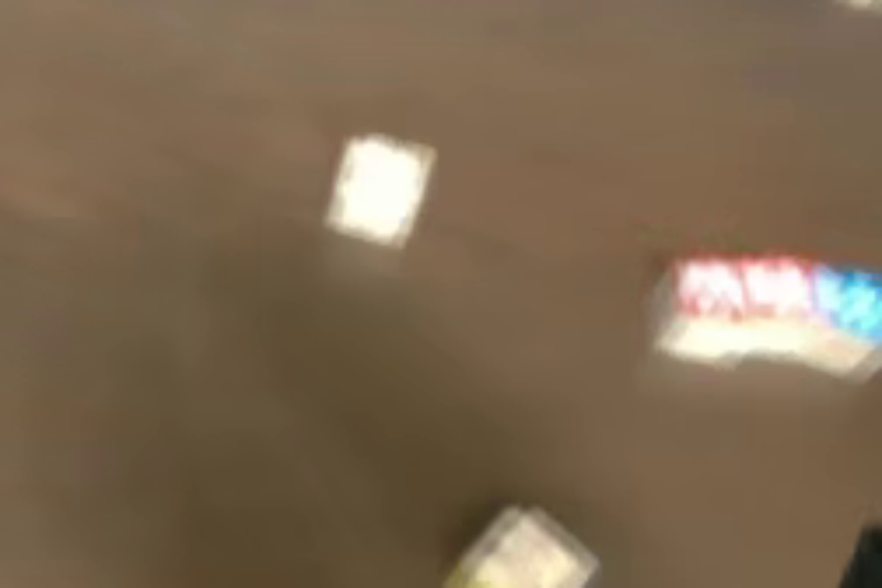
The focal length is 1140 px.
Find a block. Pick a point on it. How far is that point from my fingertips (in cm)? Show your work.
Where the fingertips would meet: pixel (291, 581), depth ≈ 9.5 cm
Block: pixel (383, 162), depth ≈ 49.5 cm
Forward = object depth - fingertip depth = 49.5 - 9.5 = 40.0 cm
Right of the fingertips ≈ 3.6 cm
Down from the fingertips ≈ -4.1 cm
Total distance = √(forward² + right² + down²) = √(40.0² + 3.6² + (-4.1)²) = 40.4 cm
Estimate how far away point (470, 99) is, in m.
0.565
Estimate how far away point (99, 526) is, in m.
0.415
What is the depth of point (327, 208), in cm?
51.3
